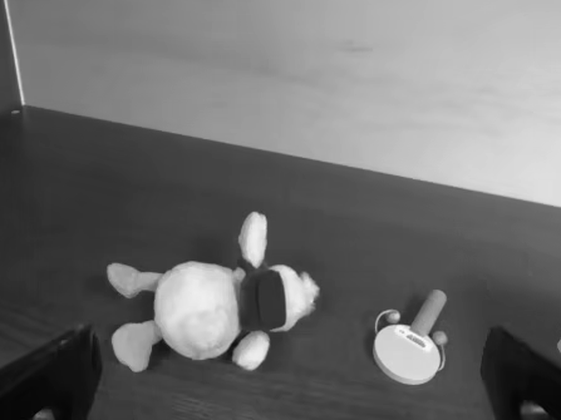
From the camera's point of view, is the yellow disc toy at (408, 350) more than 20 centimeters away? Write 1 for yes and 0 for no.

1

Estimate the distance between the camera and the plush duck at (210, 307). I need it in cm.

26.8 centimeters.

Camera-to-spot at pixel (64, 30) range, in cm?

62.8 centimeters.

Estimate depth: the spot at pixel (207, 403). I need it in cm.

26.7 centimeters.

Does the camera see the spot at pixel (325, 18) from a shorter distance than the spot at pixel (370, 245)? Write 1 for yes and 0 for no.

0

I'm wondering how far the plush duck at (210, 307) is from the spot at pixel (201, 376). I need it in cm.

5.4 centimeters.

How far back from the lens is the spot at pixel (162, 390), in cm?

27.1 centimeters.

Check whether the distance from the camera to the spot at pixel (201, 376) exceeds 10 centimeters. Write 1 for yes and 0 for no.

1

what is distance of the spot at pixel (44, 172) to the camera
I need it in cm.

50.9 centimeters.

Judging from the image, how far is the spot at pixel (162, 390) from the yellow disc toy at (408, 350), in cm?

18.2 centimeters.

